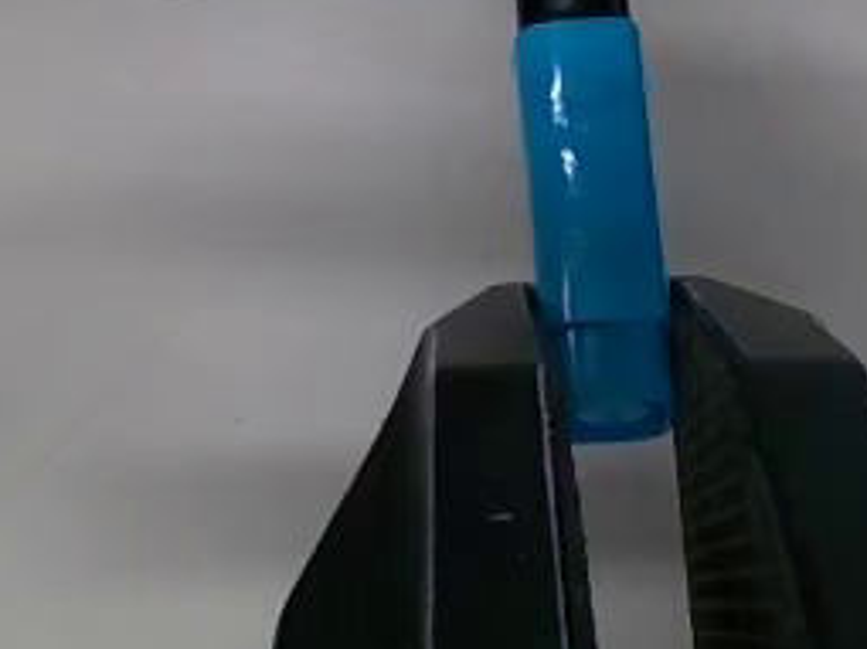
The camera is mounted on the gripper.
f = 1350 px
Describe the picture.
Two dark gripper jaws sit on either side of the end of a shiny blue object with a black part at the top, over a plain grey surface.
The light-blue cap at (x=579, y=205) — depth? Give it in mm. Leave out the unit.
99
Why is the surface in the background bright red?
It isn't red; it's a pale grey.
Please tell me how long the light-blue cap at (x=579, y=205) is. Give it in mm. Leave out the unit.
32
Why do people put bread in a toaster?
To make it warm, brown and crisp.
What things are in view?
A blue pen- or marker-like object and two dark gripper jaws.
